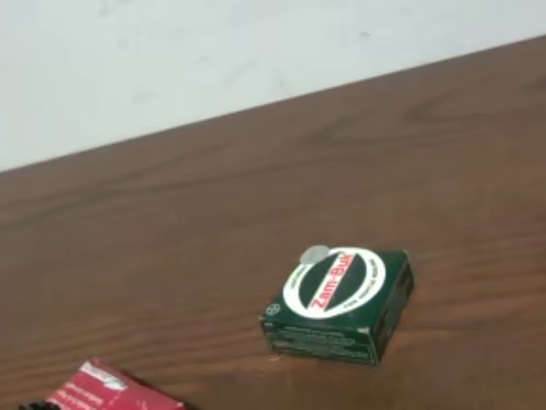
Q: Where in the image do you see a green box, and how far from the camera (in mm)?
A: (x=339, y=305), 311 millimeters
